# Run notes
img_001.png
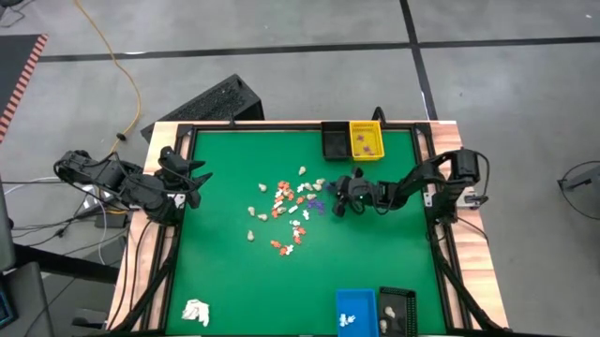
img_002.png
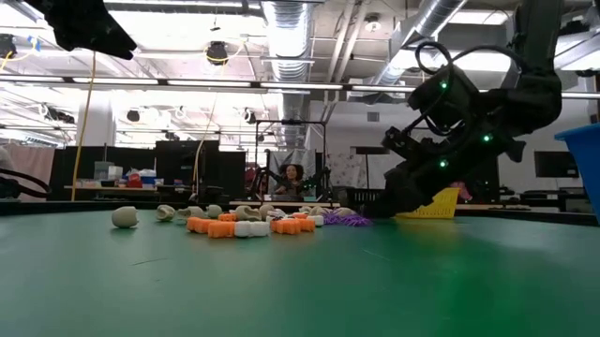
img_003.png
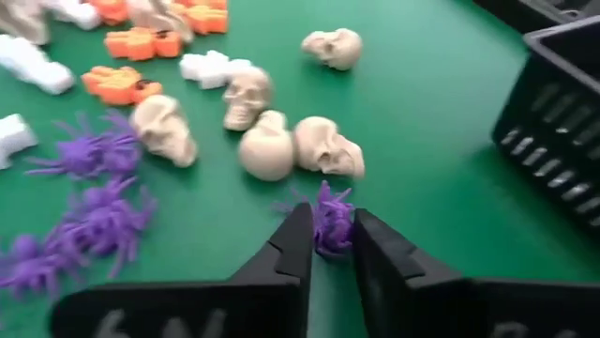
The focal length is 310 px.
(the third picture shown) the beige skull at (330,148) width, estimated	1.1 inches
